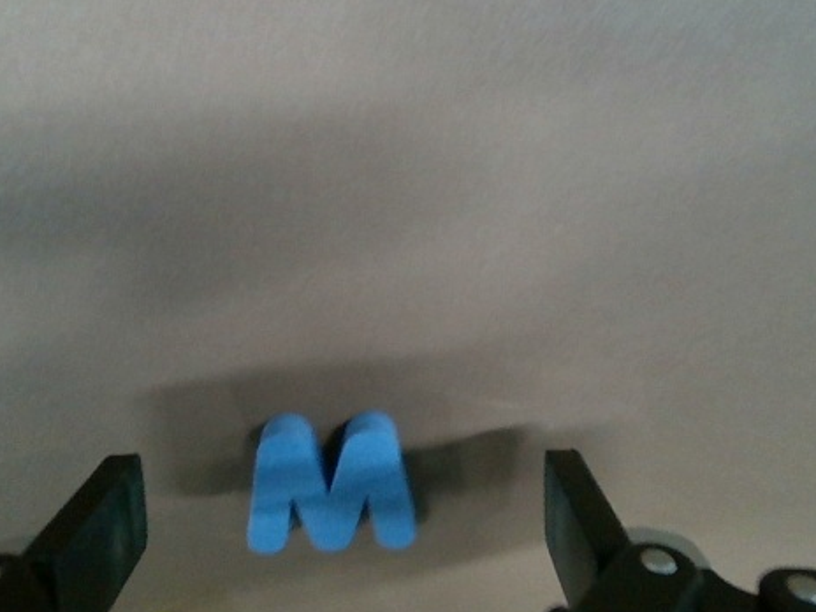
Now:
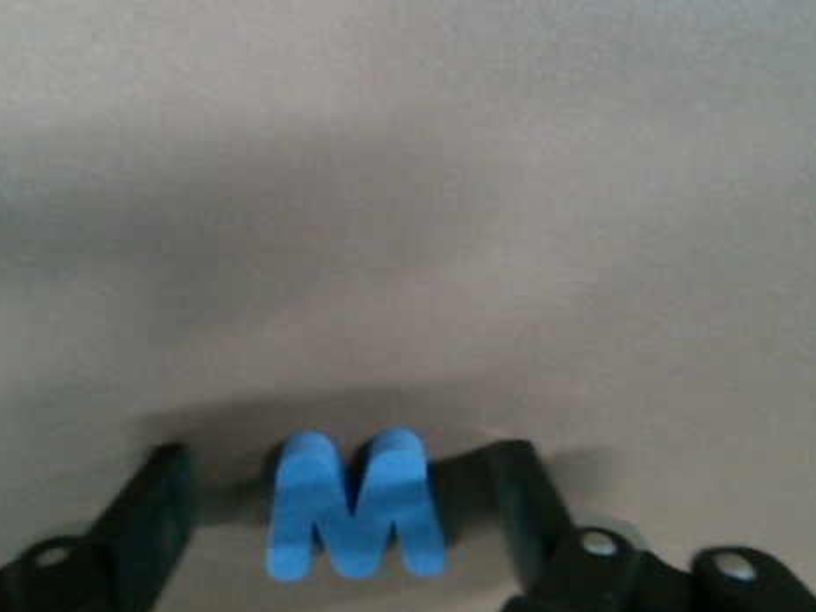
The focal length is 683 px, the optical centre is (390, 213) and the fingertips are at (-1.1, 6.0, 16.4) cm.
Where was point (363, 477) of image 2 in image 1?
[338, 459]
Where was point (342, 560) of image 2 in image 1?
[318, 533]
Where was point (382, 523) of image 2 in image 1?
[356, 500]
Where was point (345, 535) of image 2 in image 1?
[321, 511]
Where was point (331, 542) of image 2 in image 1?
[308, 517]
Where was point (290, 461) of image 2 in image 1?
[269, 442]
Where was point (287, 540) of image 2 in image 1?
[267, 515]
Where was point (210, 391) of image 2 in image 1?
[192, 371]
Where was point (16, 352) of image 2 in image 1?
[6, 337]
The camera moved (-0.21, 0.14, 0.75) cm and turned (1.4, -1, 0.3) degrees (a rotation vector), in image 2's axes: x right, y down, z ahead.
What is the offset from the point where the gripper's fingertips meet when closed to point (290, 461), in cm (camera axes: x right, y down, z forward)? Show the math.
Match in image 1: (269, 442)
Lens distortion: small
With the camera's turn undone = (269, 442) rotated by (-1.4, 1, -0.3) degrees = (282, 461)
Disparity in x = 282 - 290 = -8 px, too small to triangulate
Depth ≈ 14.2 cm
Right of the camera = (x - centre x) * depth / focal length = (290 - 390) * 14.2 / 683 = -2.1 cm
Down from the camera = (y - centre y) * depth / focal length = (461 - 213) * 14.2 / 683 = 5.2 cm
From the fingertips = (right, down, depth) - fingertips = (-2.1, 5.2, 14.2) - (-1.1, 6.0, 16.4) = (-1.0, -0.8, -2.2) cm
Between the fingers? maybe
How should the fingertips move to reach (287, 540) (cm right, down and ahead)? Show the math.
Match in image 1: (267, 515)
Lens distortion: small
With the camera's turn undone = (267, 515) rotated by (-1.4, 1, -0.3) degrees = (280, 535)
Disparity in x = 280 - 287 = -7 px, too small to triangulate
Depth ≈ 14.6 cm
Right of the camera = (x - centre x) * depth / focal length = (287 - 390) * 14.6 / 683 = -2.2 cm
Down from the camera = (y - centre y) * depth / focal length = (540 - 213) * 14.6 / 683 = 7.0 cm
From the fingertips = (right, down, depth) - fingertips = (-2.2, 7.0, 14.6) - (-1.1, 6.0, 16.4) = (-1.1, 1.0, -1.8) cm
Between the fingers? yes
